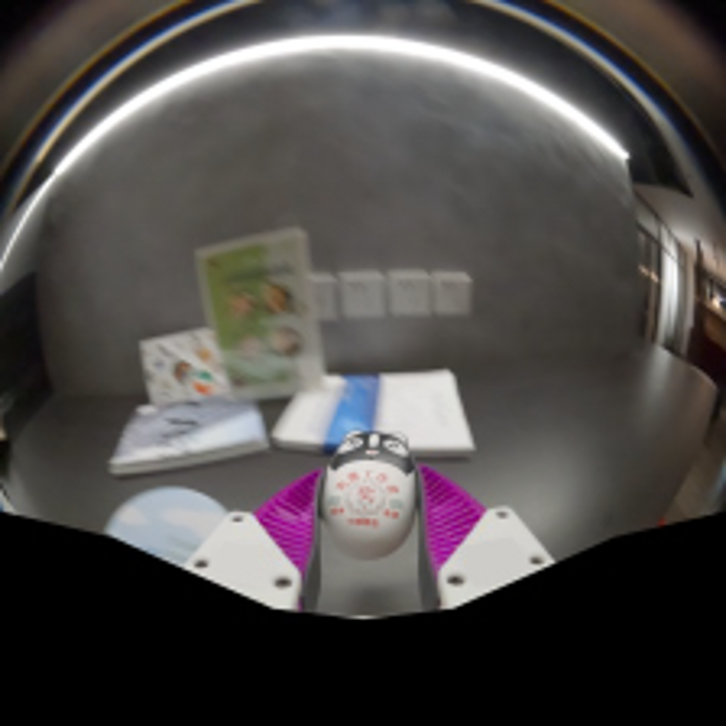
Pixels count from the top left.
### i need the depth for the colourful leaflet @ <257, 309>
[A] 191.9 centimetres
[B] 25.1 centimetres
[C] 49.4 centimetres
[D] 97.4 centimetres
C

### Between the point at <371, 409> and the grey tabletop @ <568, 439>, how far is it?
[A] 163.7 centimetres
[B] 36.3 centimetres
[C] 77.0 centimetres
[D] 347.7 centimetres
B

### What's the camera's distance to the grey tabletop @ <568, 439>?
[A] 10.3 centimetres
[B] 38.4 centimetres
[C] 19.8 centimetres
B

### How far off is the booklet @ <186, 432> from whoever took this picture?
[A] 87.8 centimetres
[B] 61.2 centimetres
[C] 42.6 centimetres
C

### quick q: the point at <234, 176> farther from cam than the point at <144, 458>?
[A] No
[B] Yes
B

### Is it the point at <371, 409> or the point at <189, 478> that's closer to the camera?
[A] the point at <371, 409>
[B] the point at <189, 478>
B

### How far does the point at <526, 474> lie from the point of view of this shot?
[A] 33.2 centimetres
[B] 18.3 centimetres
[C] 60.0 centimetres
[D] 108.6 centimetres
A

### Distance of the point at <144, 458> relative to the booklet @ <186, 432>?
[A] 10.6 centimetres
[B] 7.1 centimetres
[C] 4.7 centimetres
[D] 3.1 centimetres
A

